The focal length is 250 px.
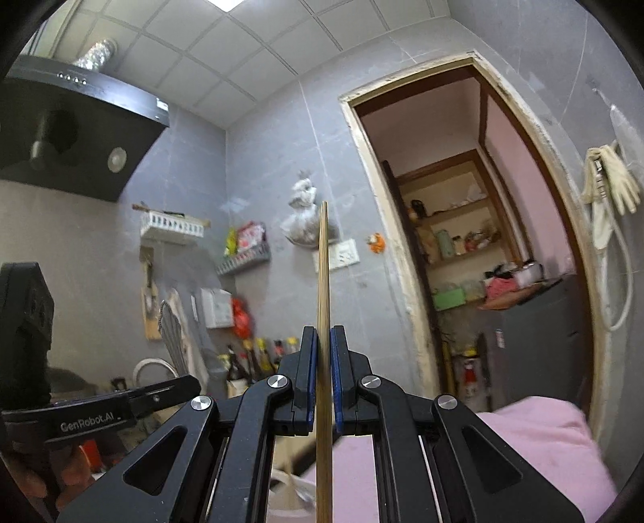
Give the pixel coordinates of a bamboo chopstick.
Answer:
(323, 306)

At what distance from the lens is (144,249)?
30.67 inches

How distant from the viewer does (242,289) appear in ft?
3.753

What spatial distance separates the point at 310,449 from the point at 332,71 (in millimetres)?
1581

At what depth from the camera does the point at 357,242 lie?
87.7 centimetres

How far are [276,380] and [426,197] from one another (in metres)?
2.302

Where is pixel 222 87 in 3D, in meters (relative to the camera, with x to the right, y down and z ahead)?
(-0.554, -1.035, 1.051)

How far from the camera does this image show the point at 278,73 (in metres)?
1.059

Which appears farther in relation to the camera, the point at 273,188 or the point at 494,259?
the point at 494,259

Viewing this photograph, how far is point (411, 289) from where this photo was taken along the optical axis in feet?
2.553

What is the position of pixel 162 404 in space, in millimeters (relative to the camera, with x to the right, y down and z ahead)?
(-100, 87, 116)

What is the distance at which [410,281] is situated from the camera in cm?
78.4

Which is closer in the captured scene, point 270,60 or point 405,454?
point 405,454

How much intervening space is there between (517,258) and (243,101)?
221.7 cm

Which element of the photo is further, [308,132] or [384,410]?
[308,132]

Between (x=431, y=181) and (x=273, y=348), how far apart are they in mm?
1937

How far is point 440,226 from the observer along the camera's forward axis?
1.962m

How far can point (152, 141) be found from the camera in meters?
0.507
